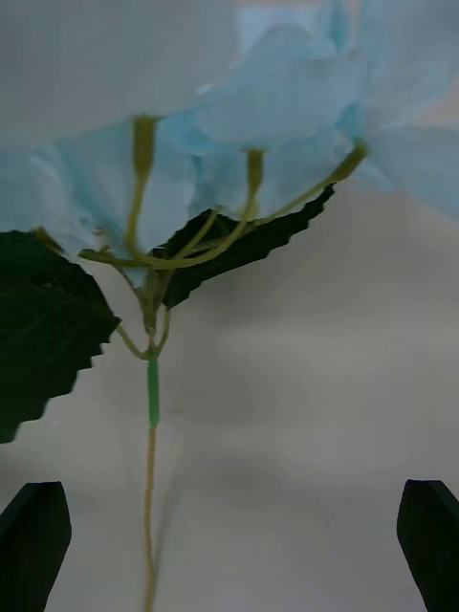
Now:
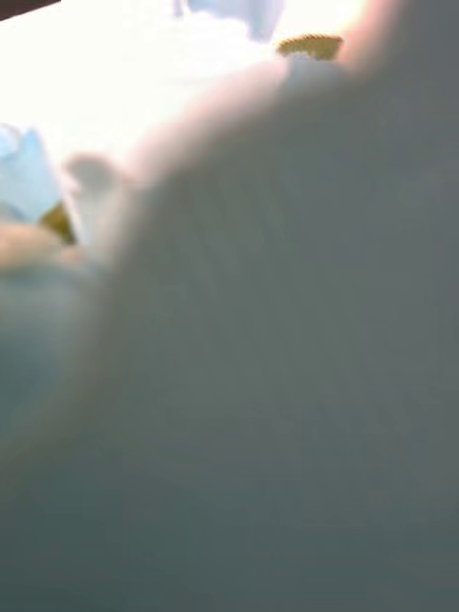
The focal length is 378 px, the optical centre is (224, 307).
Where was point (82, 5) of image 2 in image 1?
out of view
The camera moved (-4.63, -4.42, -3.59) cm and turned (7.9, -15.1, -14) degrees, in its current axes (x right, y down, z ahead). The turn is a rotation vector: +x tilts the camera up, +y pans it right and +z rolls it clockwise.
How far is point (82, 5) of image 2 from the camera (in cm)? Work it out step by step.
Same point in image 1: out of view, so can't triangulate
Estimated depth ≈ 28.5 cm
